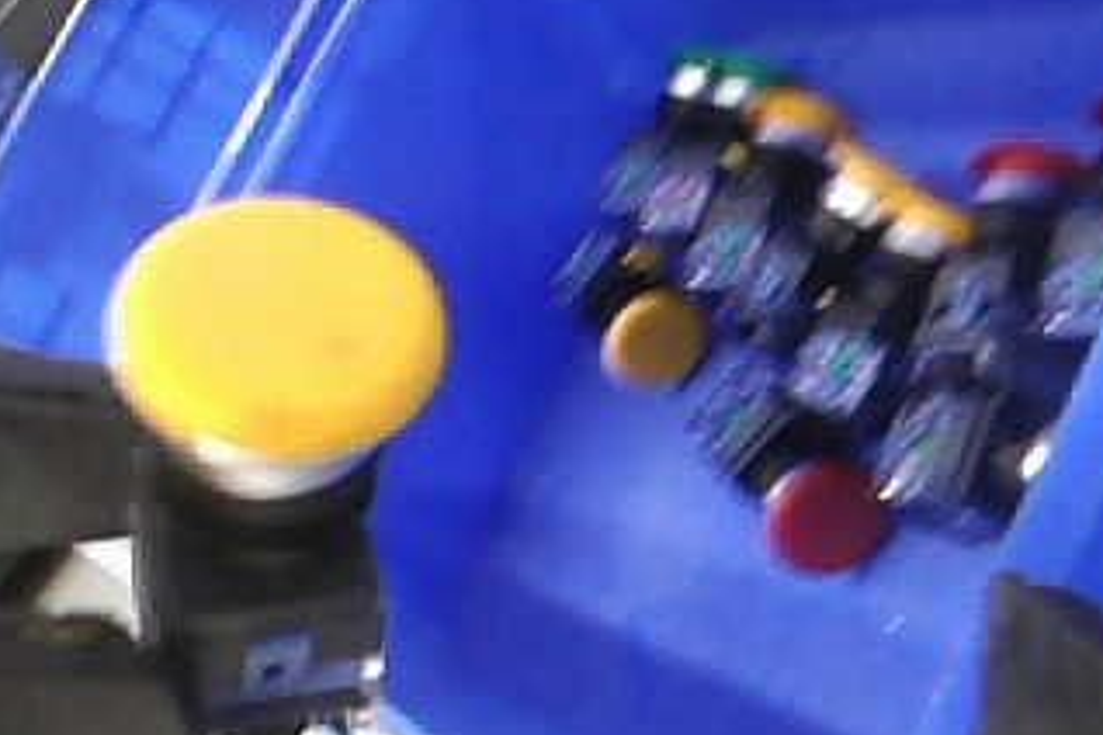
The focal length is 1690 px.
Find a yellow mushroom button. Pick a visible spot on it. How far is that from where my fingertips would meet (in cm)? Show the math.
Where the fingertips would meet: at (456, 734), depth ~ 11.7 cm
Yellow mushroom button: at (275, 324), depth ~ 19.3 cm
Ahead = object depth - fingertip depth = 19.3 - 11.7 = 7.6 cm
Right of the fingertips ~ -2.0 cm
Down from the fingertips ~ -2.6 cm
Total distance = sqrt(ahead**2 + right**2 + down**2) = sqrt(7.6**2 + (-2.0)**2 + (-2.6)**2) = 8.3 cm
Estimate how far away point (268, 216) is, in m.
0.203
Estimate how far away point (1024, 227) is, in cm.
50.1
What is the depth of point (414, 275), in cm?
20.4
